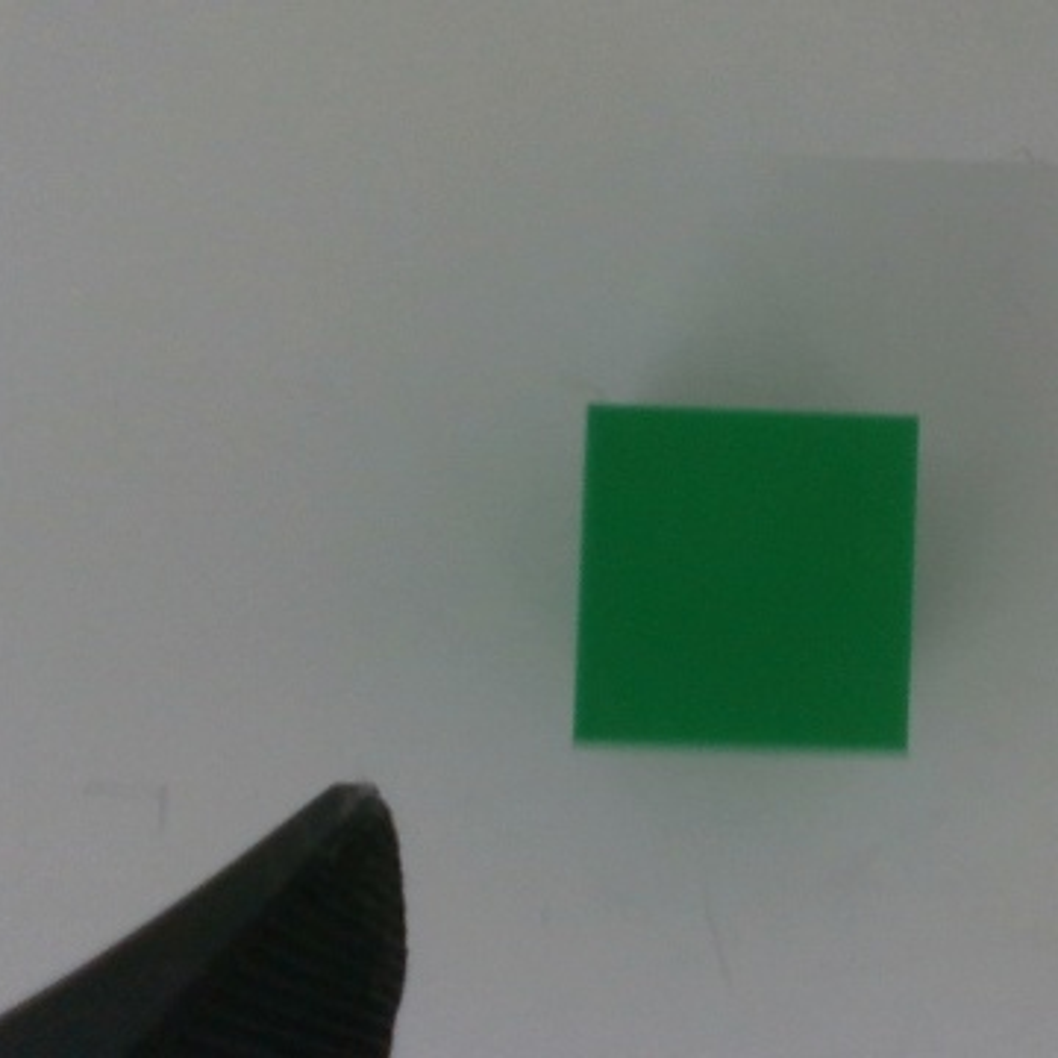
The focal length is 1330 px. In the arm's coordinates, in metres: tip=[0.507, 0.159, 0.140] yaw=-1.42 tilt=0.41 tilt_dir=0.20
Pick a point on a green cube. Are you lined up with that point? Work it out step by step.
Green cube: at (750, 577)
Where the gripper would land: (785, 767)
Offset right in the picture ≈ -0.005 m
Offset up in the picture ≈ 0.028 m
Picture right, in the arm's axes = (cos(yaw), sin(yaw)) = (cos(-1.42), sin(-1.42)) = (0.150, -0.989)
Picture up, in the arm's axes = (-sin(yaw), cos(yaw)) = (0.989, 0.150)
Move = offset right × picture right + offset up × picture up = -0.005 × (0.150, -0.989) + 0.028 × (0.989, 0.150) = (0.027, 0.009) m
New position = tip + move = (0.507, 0.159) + (0.027, 0.009) = (0.534, 0.168) m
Distance to move = √(0.027² + 0.009²) = 0.028 m
Lined up (within 0.02 m)? 0.028 ≥ 0.02, so no
